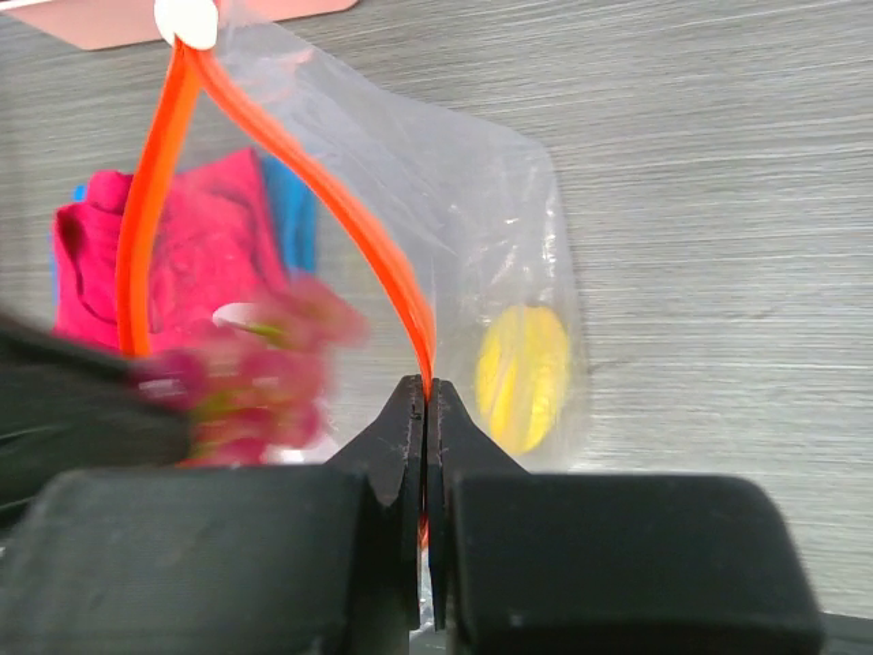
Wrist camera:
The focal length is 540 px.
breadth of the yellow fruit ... 0.063 m.
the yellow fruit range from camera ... 0.373 m.
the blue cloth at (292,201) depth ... 0.404 m.
